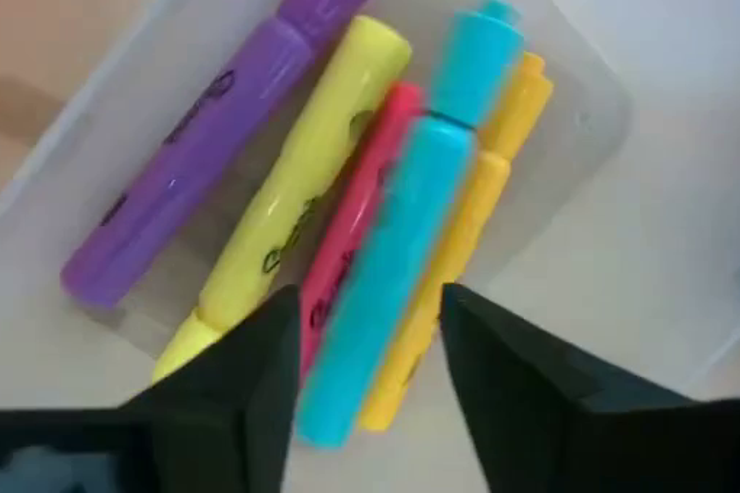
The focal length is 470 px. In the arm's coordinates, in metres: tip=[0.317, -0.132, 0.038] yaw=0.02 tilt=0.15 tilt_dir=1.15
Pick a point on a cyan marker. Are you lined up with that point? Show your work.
Cyan marker: at (411, 202)
Where the gripper would land: (371, 286)
Gap right in the image ≈ 0.009 m
Gap up in the image ≈ 0.023 m
Image right, in the arm's axes = (cos(yaw), sin(yaw)) = (cos(0.02), sin(0.02)) = (1.000, 0.020)
Image up, in the arm's axes = (-sin(yaw), cos(yaw)) = (-0.020, 1.000)
Move = gap right * image right + gap up * image up = 0.009 * (1.000, 0.020) + 0.023 * (-0.020, 1.000) = (0.009, 0.023) m
New position = tip + move = (0.317, -0.132) + (0.009, 0.023) = (0.326, -0.109) m
Distance to move = sqrt(0.009^2 + 0.023^2) = 0.025 m
Lined up (within 0.02 m)? 0.025 >= 0.02, so no
